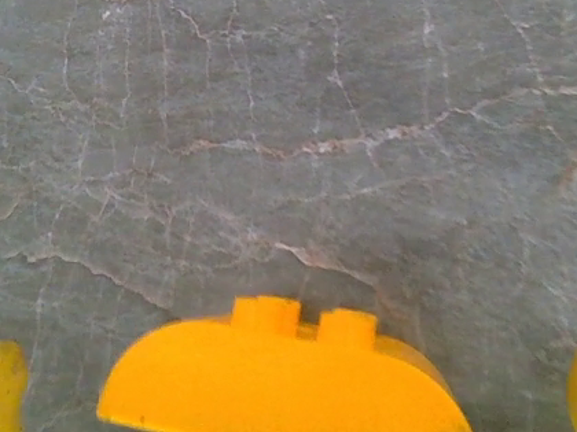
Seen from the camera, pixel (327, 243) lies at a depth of 12.2 cm.
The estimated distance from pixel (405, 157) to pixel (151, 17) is 7.6 cm.
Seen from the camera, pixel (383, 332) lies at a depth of 11.8 cm.
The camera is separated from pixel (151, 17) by 13.8 cm.
